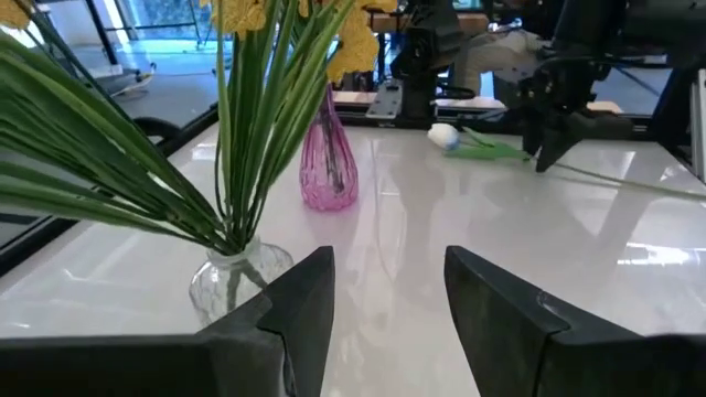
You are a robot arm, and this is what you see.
### Identify the one closer to the camera: the spot at (148, 40) or the spot at (113, 157). Tell me briefly.
The spot at (113, 157).

### Distance from camera: which is greater, the spot at (407, 43) or the spot at (313, 150)? Answer in a sentence.
The farther one is the spot at (407, 43).

### Need depth of the spot at (32, 282) from the camera. A rough figure will do. Answer in a sentence.
That's 330 millimetres.

### How far does the spot at (452, 377) lie from the point of view of this shot? A rough figure will do. Answer in a sentence.
I'd say 245 millimetres.

### If you stretched a string from the spot at (407, 43) straight to the spot at (32, 282), how long would it be? A rough figure will do. Answer in a sentence.
It's about 516 millimetres.

